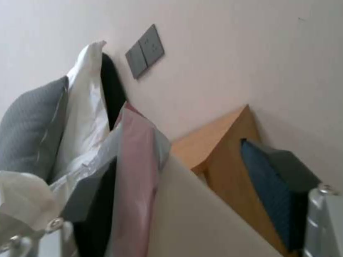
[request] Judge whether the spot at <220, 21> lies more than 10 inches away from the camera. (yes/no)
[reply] yes
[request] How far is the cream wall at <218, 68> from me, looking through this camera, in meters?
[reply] 0.642 meters
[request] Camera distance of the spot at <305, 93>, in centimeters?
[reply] 52.8 centimeters
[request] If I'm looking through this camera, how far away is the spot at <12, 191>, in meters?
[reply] 0.416 meters
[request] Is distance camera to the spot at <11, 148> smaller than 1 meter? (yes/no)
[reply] yes
